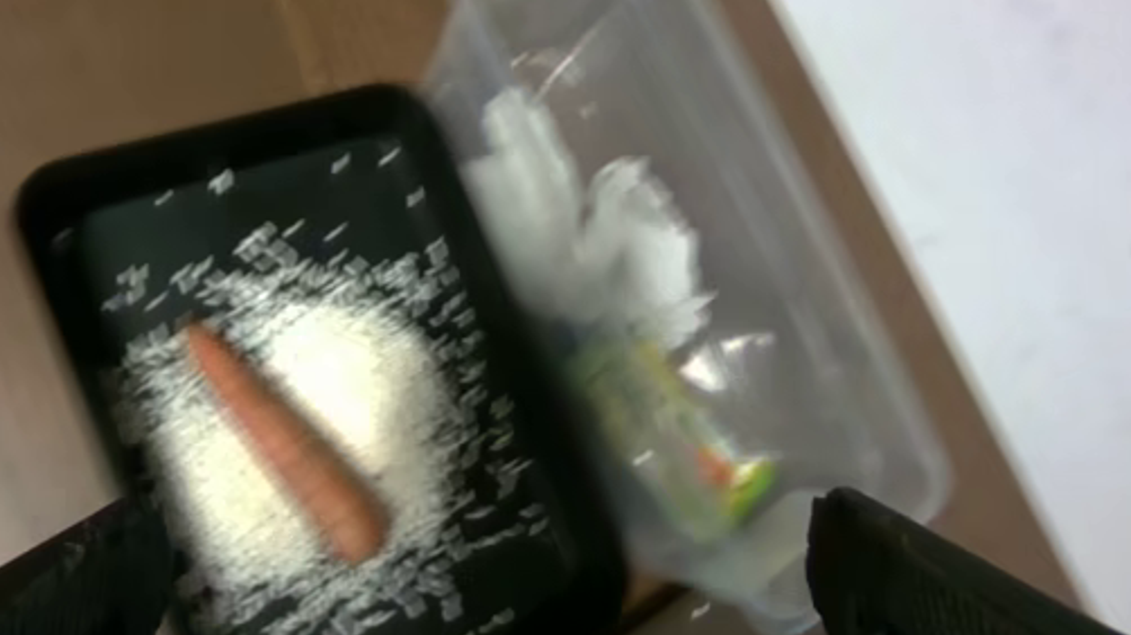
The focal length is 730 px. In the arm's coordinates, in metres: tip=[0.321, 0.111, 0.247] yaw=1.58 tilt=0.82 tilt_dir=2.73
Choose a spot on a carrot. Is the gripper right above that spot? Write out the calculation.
Carrot: pixel (325, 487)
Where the gripper would land: (246, 493)
Offset right in the image ≈ 0.029 m
Offset up in the image ≈ 0.003 m
Image right, in the arm's axes = (cos(yaw), sin(yaw)) = (cos(1.58), sin(1.58)) = (-0.009, 1.000)
Image up, in the arm's axes = (-sin(yaw), cos(yaw)) = (-1.000, -0.009)
Move = offset right * image right + offset up * image up = 0.029 * (-0.009, 1.000) + 0.003 * (-1.000, -0.009) = (-0.003, 0.029) m
Goal = tip + move = (0.321, 0.111) + (-0.003, 0.029) = (0.318, 0.140) m
Length of the move = sqrt((-0.003)^2 + 0.029^2) = 0.029 m
Lined up (within 0.02 m)? 0.029 >= 0.02, so no
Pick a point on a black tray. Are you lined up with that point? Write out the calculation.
Black tray: pixel (100, 228)
Where the gripper would land: (246, 493)
Offset right in the image ≈ -0.072 m
Offset up in the image ≈ 0.112 m
Image right, in the arm's axes = (cos(yaw), sin(yaw)) = (cos(1.58), sin(1.58)) = (-0.009, 1.000)
Image up, in the arm's axes = (-sin(yaw), cos(yaw)) = (-1.000, -0.009)
Move = offset right * image right + offset up * image up = -0.072 * (-0.009, 1.000) + 0.112 * (-1.000, -0.009) = (-0.111, -0.073) m
Goal = tip + move = (0.321, 0.111) + (-0.111, -0.073) = (0.210, 0.038) m
Length of the move = sqrt((-0.111)^2 + (-0.073)^2) = 0.133 m
Lined up (within 0.02 m)? 0.133 >= 0.02, so no
